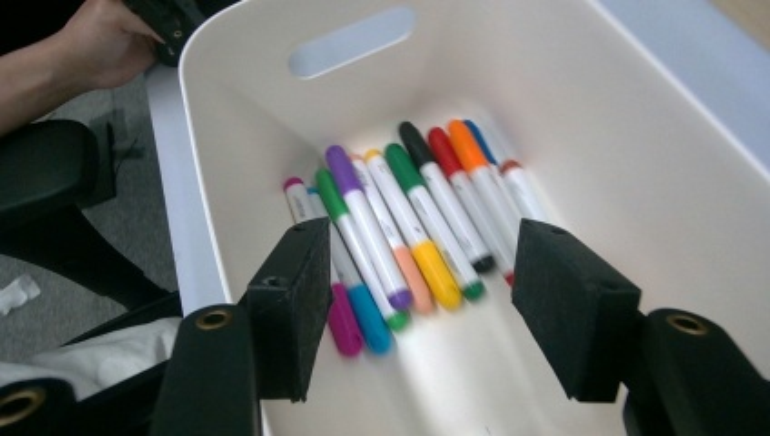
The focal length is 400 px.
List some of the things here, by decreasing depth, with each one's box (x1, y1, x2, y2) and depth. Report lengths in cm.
- white cloth: [0, 318, 182, 400], 36.6 cm
- black office chair: [0, 120, 167, 311], 32.4 cm
- marker pen: [429, 127, 514, 285], 29.7 cm
- marker pen: [316, 169, 409, 331], 29.1 cm
- marker pen: [449, 120, 521, 253], 29.0 cm
- marker pen: [325, 145, 412, 311], 28.9 cm
- marker pen: [385, 144, 485, 300], 28.7 cm
- marker pen: [499, 160, 547, 222], 28.3 cm
- marker pen: [400, 122, 494, 272], 27.0 cm
- marker pen: [350, 154, 434, 312], 26.4 cm
- marker pen: [365, 149, 461, 311], 26.2 cm
- marker pen: [307, 187, 392, 354], 25.1 cm
- marker pen: [283, 176, 363, 356], 24.5 cm
- white plastic bin: [180, 0, 770, 436], 19.4 cm

